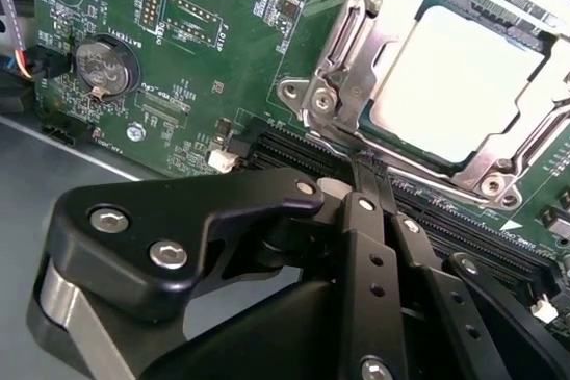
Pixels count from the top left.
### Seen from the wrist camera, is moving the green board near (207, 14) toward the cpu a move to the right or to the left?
right

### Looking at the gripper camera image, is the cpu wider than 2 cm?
yes

